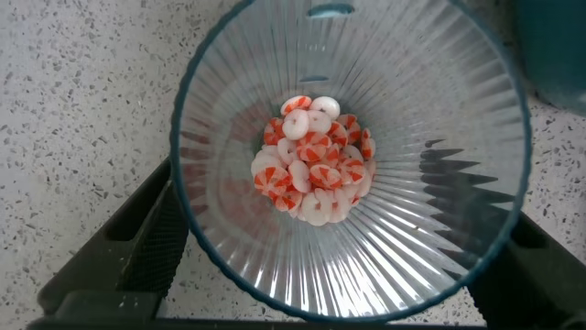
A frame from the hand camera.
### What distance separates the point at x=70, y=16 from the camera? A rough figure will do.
Depth: 18 centimetres.

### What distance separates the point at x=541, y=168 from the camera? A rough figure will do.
Depth: 18 centimetres.

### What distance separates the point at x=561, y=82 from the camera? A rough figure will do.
Depth: 15 centimetres.

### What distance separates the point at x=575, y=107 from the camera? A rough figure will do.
Depth: 16 centimetres.

